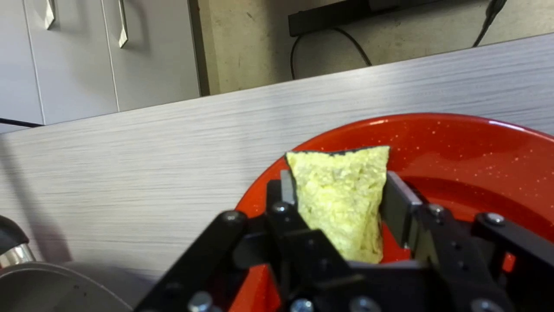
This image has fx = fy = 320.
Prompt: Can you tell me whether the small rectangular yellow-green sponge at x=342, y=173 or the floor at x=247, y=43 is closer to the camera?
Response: small rectangular yellow-green sponge

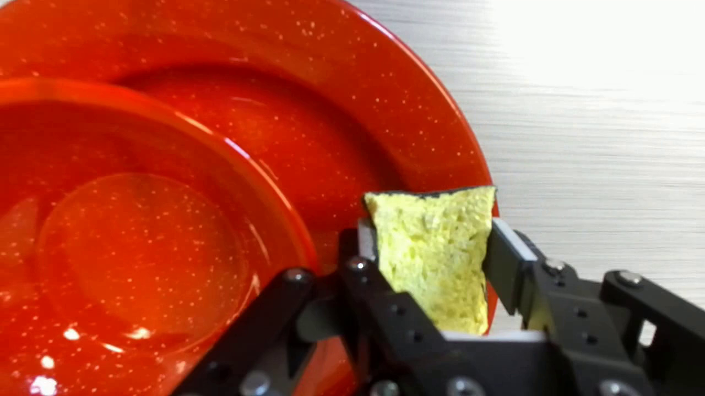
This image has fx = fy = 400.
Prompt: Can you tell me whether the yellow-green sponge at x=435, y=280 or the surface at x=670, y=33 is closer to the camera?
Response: yellow-green sponge at x=435, y=280

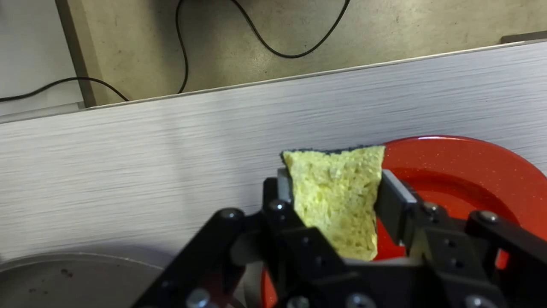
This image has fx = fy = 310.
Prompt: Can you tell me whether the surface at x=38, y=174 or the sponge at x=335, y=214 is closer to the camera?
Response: sponge at x=335, y=214

